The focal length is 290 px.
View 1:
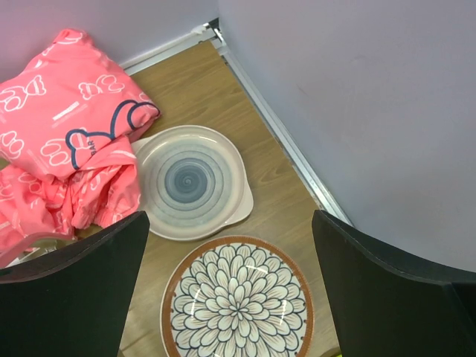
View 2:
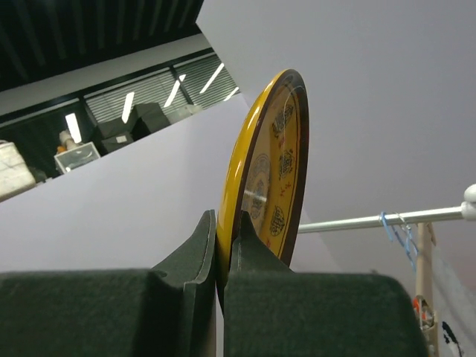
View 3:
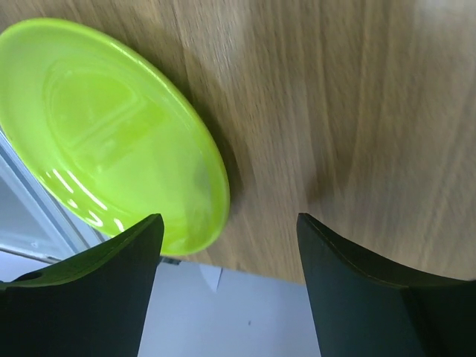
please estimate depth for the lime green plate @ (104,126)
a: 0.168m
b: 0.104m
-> a: 0.168m
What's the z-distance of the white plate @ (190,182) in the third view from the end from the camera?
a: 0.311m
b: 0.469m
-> b: 0.469m
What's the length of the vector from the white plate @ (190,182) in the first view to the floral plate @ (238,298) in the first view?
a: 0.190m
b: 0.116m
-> a: 0.190m
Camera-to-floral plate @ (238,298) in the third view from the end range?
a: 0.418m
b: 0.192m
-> a: 0.418m
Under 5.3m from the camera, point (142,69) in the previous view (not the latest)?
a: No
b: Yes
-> b: Yes
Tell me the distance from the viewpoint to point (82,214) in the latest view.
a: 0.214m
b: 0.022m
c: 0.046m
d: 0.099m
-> a: 0.214m
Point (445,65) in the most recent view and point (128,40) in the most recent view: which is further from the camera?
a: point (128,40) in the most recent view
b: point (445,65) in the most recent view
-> a: point (128,40) in the most recent view
